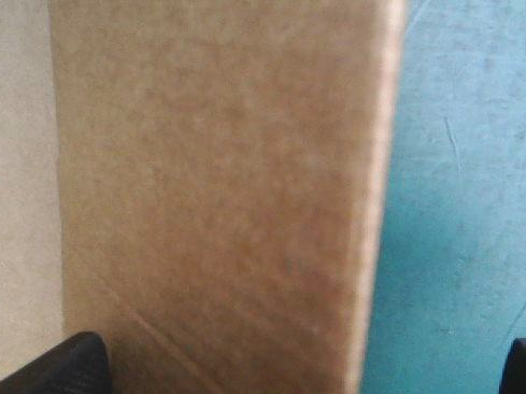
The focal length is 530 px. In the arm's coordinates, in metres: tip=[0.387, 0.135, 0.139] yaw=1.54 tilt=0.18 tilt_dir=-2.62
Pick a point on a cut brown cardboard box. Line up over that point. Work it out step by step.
Cut brown cardboard box: at (221, 300)
Where the gripper would land: (305, 373)
Gap right in the picture ≈ -0.013 m
Gap up in the picture ≈ 0.027 m
Picture right, in the arm's axes = (cos(yaw), sin(yaw)) = (cos(1.54), sin(1.54)) = (0.031, 1.000)
Picture up, in the arm's axes = (-sin(yaw), cos(yaw)) = (-1.000, 0.031)
Move = gap right × picture right + gap up × picture up = -0.013 × (0.031, 1.000) + 0.027 × (-1.000, 0.031) = (-0.027, -0.012) m
New position = tip + move = (0.387, 0.135) + (-0.027, -0.012) = (0.360, 0.123) m
Length of the move = √((-0.027)² + (-0.012)²) = 0.030 m
Lined up before moving (within 0.02 m)? 0.030 ≥ 0.02, so no
